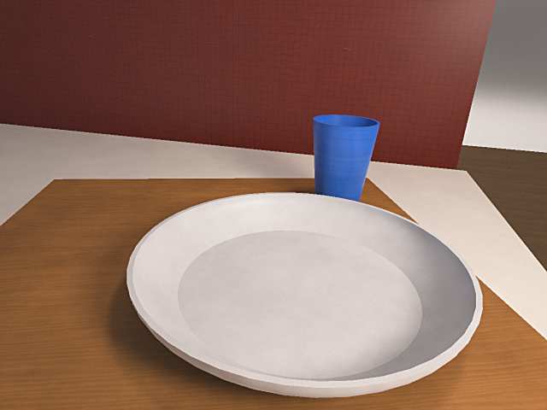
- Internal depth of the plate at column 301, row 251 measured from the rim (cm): 2.9 cm
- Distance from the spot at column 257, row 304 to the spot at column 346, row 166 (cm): 20.1 cm
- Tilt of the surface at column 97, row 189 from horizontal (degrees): 0 deg
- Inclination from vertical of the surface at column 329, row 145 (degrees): 6 deg
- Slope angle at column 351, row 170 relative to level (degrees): 84 deg
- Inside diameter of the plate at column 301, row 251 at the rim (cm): 24.6 cm
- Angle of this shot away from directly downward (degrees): 67 deg
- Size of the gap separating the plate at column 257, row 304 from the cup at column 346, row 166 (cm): 2.8 cm
